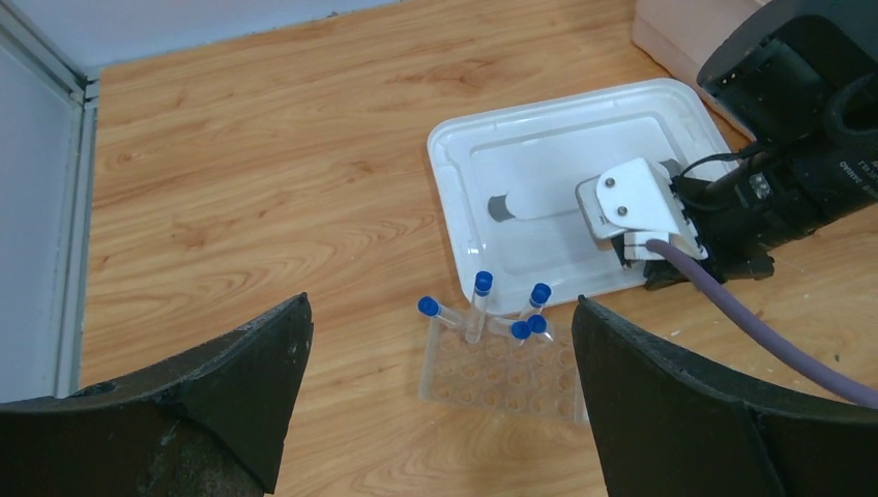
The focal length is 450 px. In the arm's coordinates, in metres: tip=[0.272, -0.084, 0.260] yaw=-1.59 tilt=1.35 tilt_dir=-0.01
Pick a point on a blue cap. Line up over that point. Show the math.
Blue cap: pixel (537, 325)
Spot straight below the gripper: (458, 406)
Error right in the image ≈ 0.056 m
Error up in the image ≈ 0.043 m
Image right, in the arm's axes = (cos(yaw), sin(yaw)) = (cos(-1.59), sin(-1.59)) = (-0.019, -1.000)
Image up, in the arm's axes = (-sin(yaw), cos(yaw)) = (1.000, -0.019)
Move = error right × image right + error up × image up = 0.056 × (-0.019, -1.000) + 0.043 × (1.000, -0.019) = (0.042, -0.057) m
Goal = tip + move = (0.272, -0.084) + (0.042, -0.057) = (0.314, -0.141) m
Distance to move = √(0.042² + (-0.057)²) = 0.071 m
Lined up already (within 0.02 m)? 0.071 ≥ 0.02, so no
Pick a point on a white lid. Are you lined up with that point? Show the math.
White lid: pixel (520, 152)
Spot straight below the gripper: (458, 406)
Error right in the image ≈ 0.066 m
Error up in the image ≈ 0.254 m
Image right, in the arm's axes = (cos(yaw), sin(yaw)) = (cos(-1.59), sin(-1.59)) = (-0.019, -1.000)
Image up, in the arm's axes = (-sin(yaw), cos(yaw)) = (1.000, -0.019)
Move = error right × image right + error up × image up = 0.066 × (-0.019, -1.000) + 0.254 × (1.000, -0.019) = (0.253, -0.071) m
Goal = tip + move = (0.272, -0.084) + (0.253, -0.071) = (0.525, -0.155) m
Distance to move = √(0.253² + (-0.071)²) = 0.263 m
Lined up (within 0.02 m)? 0.263 ≥ 0.02, so no
